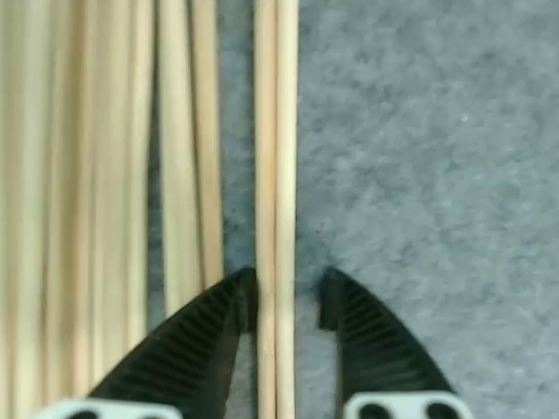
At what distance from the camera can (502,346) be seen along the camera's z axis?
136mm

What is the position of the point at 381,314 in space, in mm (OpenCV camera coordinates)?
(26, 26, 101)

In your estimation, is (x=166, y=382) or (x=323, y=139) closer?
(x=166, y=382)

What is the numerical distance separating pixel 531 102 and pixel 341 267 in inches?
3.02

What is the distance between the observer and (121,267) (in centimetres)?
12.1

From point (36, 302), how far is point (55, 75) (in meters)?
0.07

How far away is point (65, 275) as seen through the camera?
12.2 cm

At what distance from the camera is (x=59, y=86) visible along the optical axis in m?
0.11

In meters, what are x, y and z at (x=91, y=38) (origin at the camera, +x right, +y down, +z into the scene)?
(-0.051, -0.047, 0.111)

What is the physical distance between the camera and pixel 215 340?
98 mm

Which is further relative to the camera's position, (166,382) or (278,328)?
(278,328)

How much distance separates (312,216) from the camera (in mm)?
128

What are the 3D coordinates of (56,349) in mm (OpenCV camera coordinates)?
(-68, 43, 125)

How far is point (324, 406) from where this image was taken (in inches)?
5.56

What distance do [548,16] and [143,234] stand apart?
13.5 centimetres

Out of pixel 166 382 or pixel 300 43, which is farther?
pixel 300 43

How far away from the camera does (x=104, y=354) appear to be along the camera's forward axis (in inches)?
4.91

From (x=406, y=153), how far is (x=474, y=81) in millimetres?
28

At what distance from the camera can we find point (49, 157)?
0.12 metres

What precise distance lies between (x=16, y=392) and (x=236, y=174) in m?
0.10

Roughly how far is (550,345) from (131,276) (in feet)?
0.46
